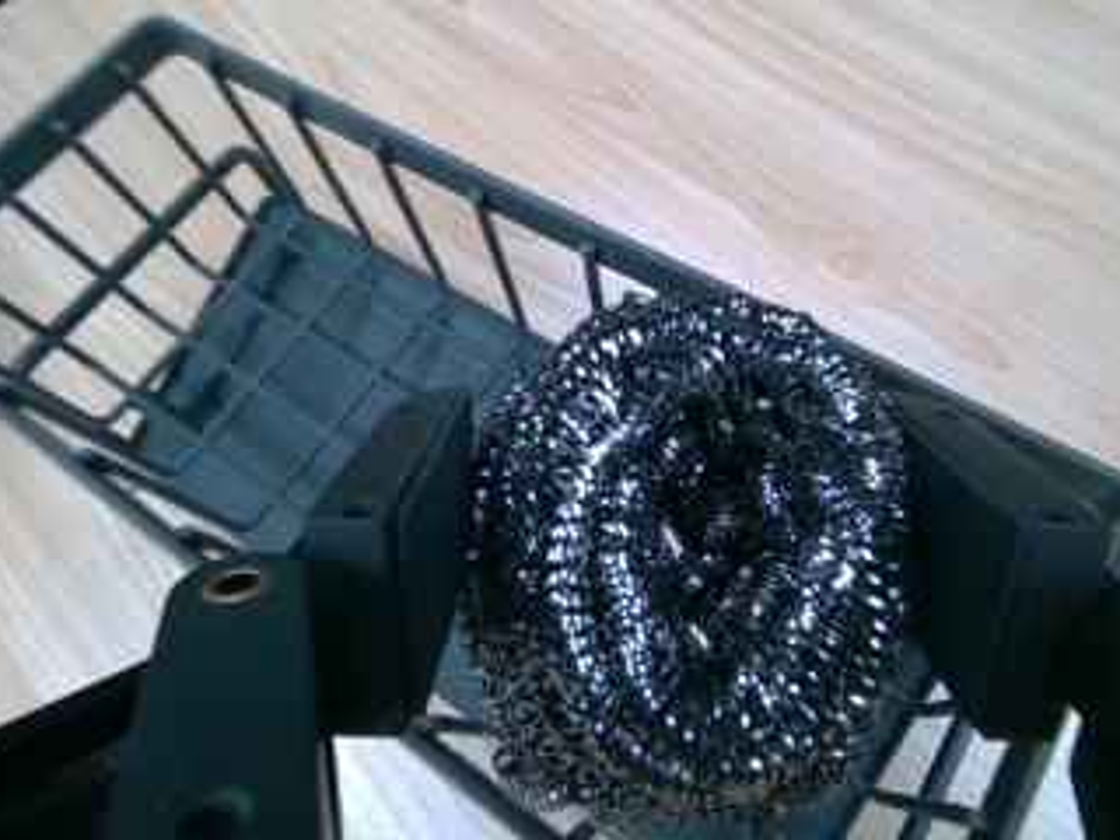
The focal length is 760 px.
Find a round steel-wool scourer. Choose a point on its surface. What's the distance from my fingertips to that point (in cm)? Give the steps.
Where the fingertips would meet: at (668, 464), depth ~ 11.2 cm
Round steel-wool scourer: at (684, 603), depth ~ 8.1 cm
Forward = object depth - fingertip depth = 8.1 - 11.2 = -3.1 cm
Right of the fingertips ~ -0.1 cm
Down from the fingertips ~ 1.3 cm
Total distance = sqrt(forward**2 + right**2 + down**2) = sqrt((-3.1)**2 + (-0.1)**2 + 1.3**2) = 3.4 cm
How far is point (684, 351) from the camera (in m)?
0.090
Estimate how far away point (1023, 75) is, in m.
0.279
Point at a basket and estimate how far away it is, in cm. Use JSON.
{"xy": [334, 274], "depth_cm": 22.3}
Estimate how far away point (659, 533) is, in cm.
8.4
